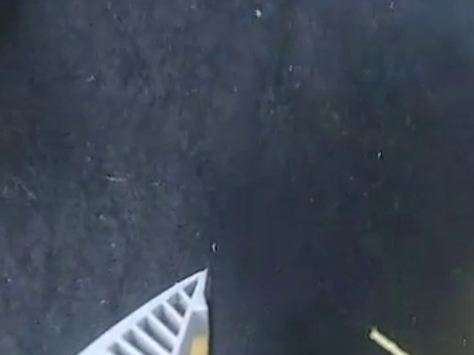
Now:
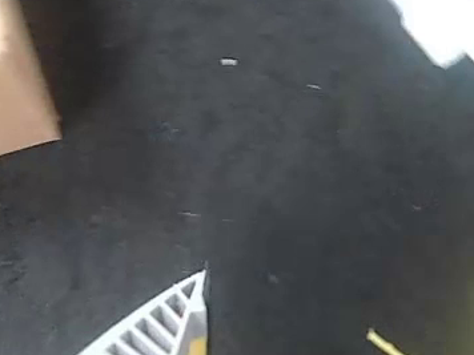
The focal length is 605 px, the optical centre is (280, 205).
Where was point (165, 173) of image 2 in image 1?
[83, 132]
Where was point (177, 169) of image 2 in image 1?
[97, 127]
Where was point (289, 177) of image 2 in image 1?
[231, 130]
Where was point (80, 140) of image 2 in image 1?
out of view
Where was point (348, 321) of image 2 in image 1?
[300, 294]
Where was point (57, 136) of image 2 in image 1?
out of view
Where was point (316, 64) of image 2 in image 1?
out of view
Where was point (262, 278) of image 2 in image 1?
[203, 251]
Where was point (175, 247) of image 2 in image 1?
[99, 221]
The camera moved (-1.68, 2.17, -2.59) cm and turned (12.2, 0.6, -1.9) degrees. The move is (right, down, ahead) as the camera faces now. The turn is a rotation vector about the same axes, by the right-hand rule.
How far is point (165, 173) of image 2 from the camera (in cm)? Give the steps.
In image 1: (83, 132)
Lens distortion: small
Without the rotation = (83, 132) rotated by (-12.2, -0.6, 1.9) degrees = (77, 255)
Shift in x = 77 - 165 = -88 px
Pixels from centre = 77 - 280 = -203 px
Depth = (focal length * move right - pixels from centre * move ahead) / shift = (605 * (-1.68) - (-203) * (-2.59)) / (-88) = (-1016.4 - 525.77) / (-88) = -1542.17 / (-88) = 17.5 cm
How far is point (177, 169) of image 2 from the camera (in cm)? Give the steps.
In image 1: (97, 127)
Lens distortion: small
Without the rotation = (97, 127) rotated by (-12.2, -0.6, 1.9) degrees = (92, 250)
Shift in x = 92 - 177 = -85 px
Pixels from centre = 92 - 280 = -188 px
Depth = (focal length * move right - pixels from centre * move ahead) / shift = (605 * (-1.68) - (-188) * (-2.59)) / (-85) = (-1016.4 - 486.92) / (-85) = -1503.32 / (-85) = 17.7 cm
